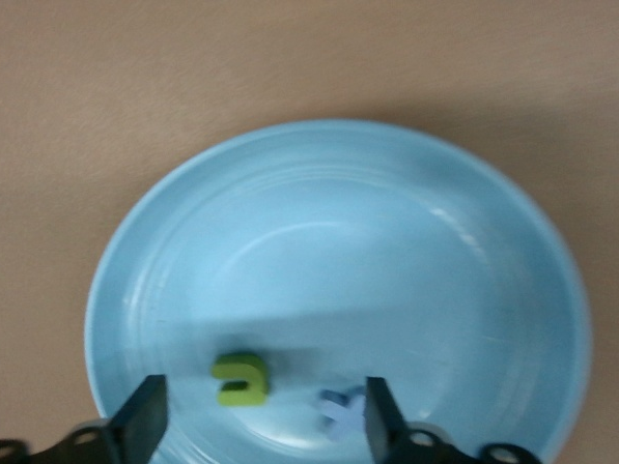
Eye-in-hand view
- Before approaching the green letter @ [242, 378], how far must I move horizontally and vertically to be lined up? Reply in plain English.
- 0.011m to the left and 0.004m up in the gripper's own frame.
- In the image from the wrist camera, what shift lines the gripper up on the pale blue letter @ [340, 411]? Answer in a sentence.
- The offset is 0.033m to the right and 0.011m down.
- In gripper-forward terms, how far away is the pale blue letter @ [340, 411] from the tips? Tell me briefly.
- Looks like 0.017m.
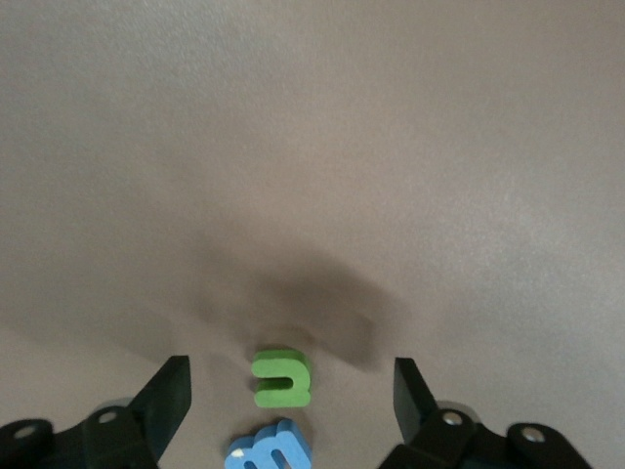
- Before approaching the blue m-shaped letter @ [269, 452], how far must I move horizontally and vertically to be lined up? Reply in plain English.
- 0.010m to the left and 0.033m down in the gripper's own frame.
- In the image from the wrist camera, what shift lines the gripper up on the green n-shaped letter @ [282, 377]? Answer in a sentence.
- The offset is 0.004m to the left and 0.001m up.
